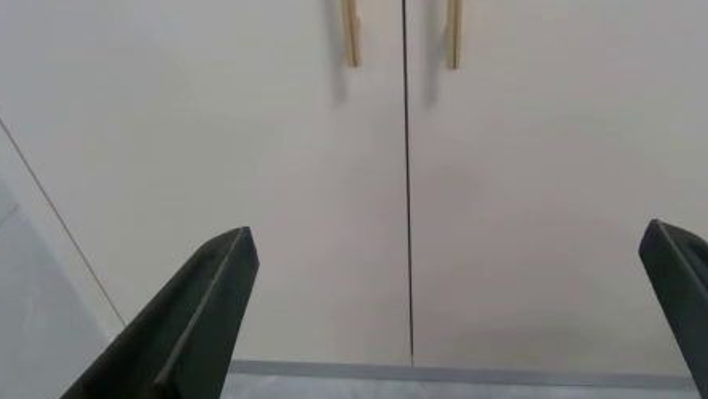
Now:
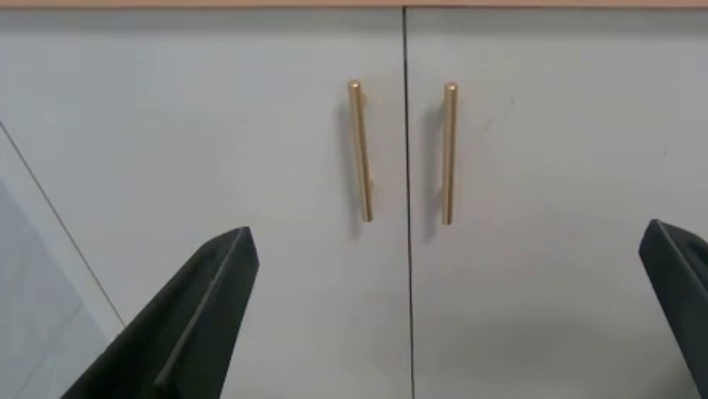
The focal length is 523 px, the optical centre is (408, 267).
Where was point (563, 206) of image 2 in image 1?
[595, 54]
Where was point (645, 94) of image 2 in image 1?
out of view
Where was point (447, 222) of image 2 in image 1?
[453, 68]
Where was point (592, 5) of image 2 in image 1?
out of view
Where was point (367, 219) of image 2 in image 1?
[354, 64]
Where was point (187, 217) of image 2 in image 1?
[134, 74]
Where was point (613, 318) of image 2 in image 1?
[648, 220]
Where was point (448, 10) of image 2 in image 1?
out of view
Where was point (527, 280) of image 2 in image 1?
[547, 164]
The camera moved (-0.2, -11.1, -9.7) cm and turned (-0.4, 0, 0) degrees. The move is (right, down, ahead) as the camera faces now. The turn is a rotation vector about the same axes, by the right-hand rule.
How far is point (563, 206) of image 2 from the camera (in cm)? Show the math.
Match in image 1: (595, 54)
Lens distortion: small
Corrected for the turn = (595, 54) rotated by (0.4, 0, 0) degrees = (596, 50)
Parallax in y = 50 - 206 = -156 px
Pixels from centre = 50 - 267 = -217 px
Depth = (focal length · move down - pixels from centre · move ahead) / parallax = (523 · (-11.1) - (-217) · (-9.7)) / (-156) = (-5805.3 - 2104.9) / (-156) = -7910.2 / (-156) = 50.7 cm
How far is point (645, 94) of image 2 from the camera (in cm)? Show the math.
Match in image 1: out of view, so can't triangulate
Depth by eye ≈ 41.9 cm
